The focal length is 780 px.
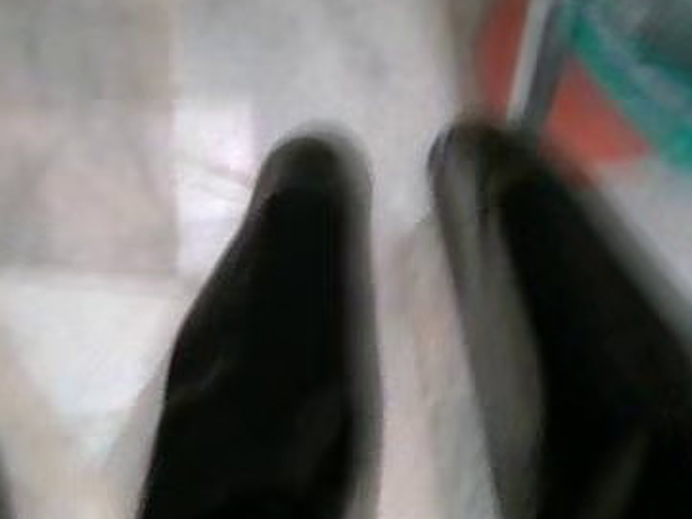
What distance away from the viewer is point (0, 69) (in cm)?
67.5

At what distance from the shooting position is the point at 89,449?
651mm

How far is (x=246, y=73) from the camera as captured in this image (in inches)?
27.47

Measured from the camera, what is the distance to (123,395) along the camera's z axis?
65.8cm

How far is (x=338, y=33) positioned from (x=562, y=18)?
305 millimetres

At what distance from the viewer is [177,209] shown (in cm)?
67.8

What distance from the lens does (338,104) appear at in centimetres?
70.4

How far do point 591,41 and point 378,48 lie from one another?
29.8 centimetres

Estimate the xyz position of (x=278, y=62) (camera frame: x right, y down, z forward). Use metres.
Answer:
(-0.061, -0.182, 0.703)

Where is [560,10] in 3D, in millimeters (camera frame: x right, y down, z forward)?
(125, -145, 446)

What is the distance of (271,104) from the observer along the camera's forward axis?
0.697m

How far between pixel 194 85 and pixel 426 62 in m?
0.216

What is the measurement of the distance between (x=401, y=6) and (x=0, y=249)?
427mm

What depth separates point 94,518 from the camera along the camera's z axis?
2.120 ft

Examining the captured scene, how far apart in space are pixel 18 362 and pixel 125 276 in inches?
4.48

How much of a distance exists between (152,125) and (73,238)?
122 mm

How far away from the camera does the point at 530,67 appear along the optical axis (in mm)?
487

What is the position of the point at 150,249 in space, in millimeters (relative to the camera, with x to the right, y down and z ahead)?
(-170, -9, 672)
